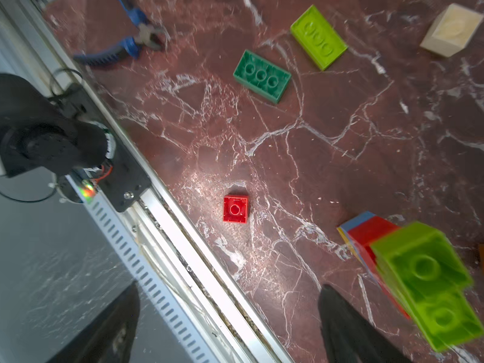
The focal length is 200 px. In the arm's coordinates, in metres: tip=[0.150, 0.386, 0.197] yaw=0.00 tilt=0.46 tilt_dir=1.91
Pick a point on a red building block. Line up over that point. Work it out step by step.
Red building block: at (235, 213)
Going straight down, the gripper lands at: (251, 213)
Gap right in the picture ≈ -0.019 m
Gap up in the picture ≈ 0.002 m
Picture right, in the arm's axes = (cos(yaw), sin(yaw)) = (cos(0.00), sin(0.00)) = (1.000, 0.000)
Picture up, in the arm's axes = (-sin(yaw), cos(yaw)) = (0.000, 1.000)
Move = gap right · picture right + gap up · picture up = -0.019 · (1.000, 0.000) + 0.002 · (0.000, 1.000) = (-0.019, 0.002) m
New position = tip + move = (0.150, 0.386) + (-0.019, 0.002) = (0.131, 0.388) m
Length of the move = √((-0.019)² + 0.002²) = 0.019 m
Lined up already (within 0.02 m)? 0.019 < 0.02, so yes
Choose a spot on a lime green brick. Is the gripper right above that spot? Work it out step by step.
Lime green brick: at (314, 33)
Going straight down, the gripper lands at: (251, 213)
Gap right in the picture ≈ 0.074 m
Gap up in the picture ≈ 0.208 m
Picture right, in the arm's axes = (cos(yaw), sin(yaw)) = (cos(0.00), sin(0.00)) = (1.000, 0.000)
Picture up, in the arm's axes = (-sin(yaw), cos(yaw)) = (0.000, 1.000)
Move = gap right · picture right + gap up · picture up = 0.074 · (1.000, 0.000) + 0.208 · (0.000, 1.000) = (0.074, 0.208) m
New position = tip + move = (0.150, 0.386) + (0.074, 0.208) = (0.224, 0.594) m
Length of the move = √(0.074² + 0.208²) = 0.221 m
Lined up (within 0.02 m)? 0.221 ≥ 0.02, so no
